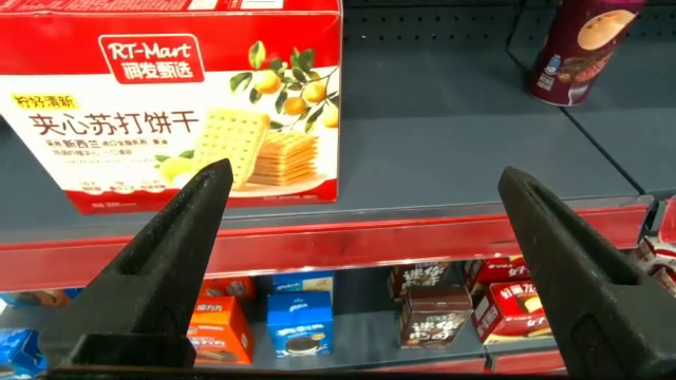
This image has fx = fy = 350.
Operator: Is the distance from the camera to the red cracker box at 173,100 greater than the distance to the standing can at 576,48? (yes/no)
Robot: No
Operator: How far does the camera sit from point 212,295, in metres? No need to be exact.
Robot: 0.51
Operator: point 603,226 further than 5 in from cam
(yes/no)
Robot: Yes
